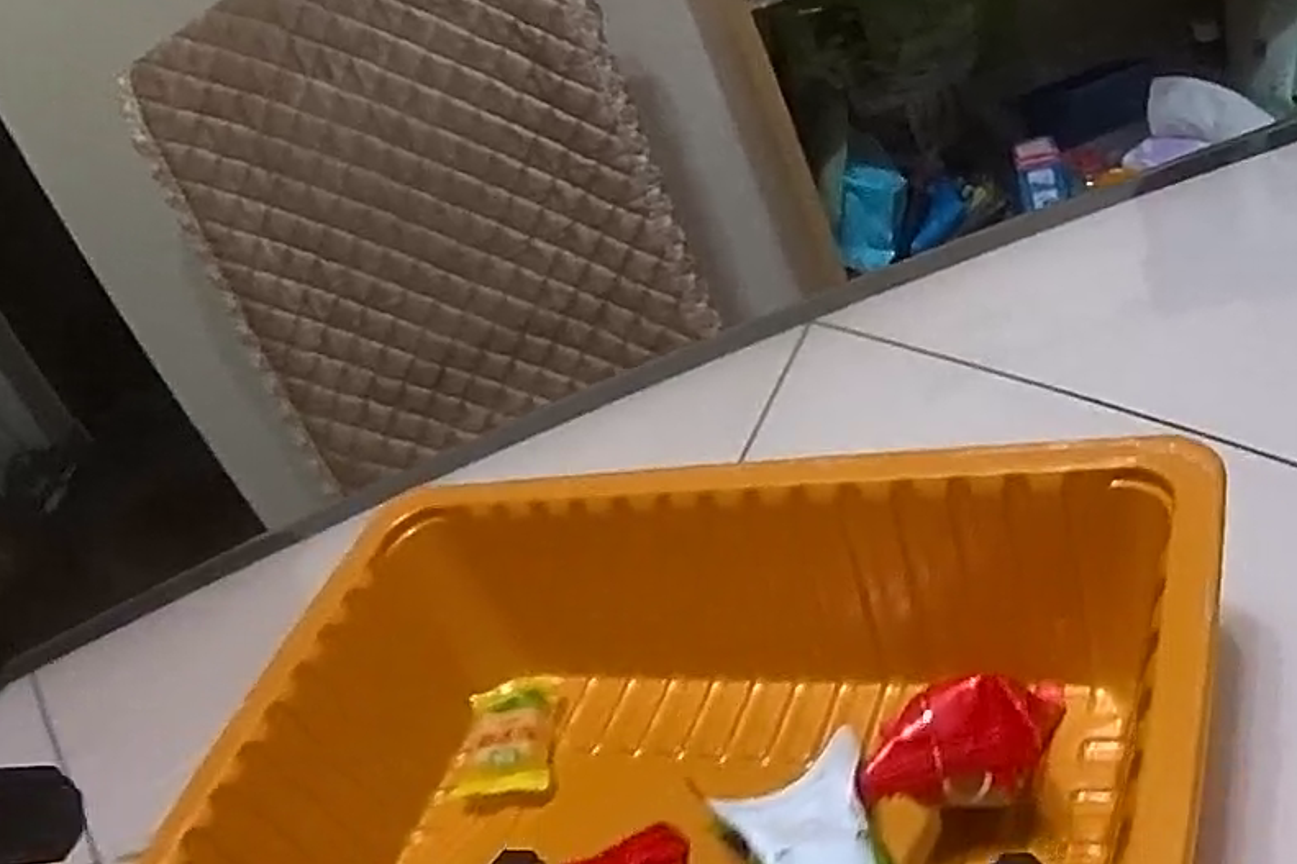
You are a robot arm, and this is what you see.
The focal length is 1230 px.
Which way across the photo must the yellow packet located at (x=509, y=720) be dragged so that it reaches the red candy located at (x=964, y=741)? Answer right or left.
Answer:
right
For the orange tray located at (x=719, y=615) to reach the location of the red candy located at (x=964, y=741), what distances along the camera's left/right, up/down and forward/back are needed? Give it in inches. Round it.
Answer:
2 inches right / 1 inch down / 4 inches back
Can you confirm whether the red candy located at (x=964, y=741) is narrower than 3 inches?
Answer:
yes
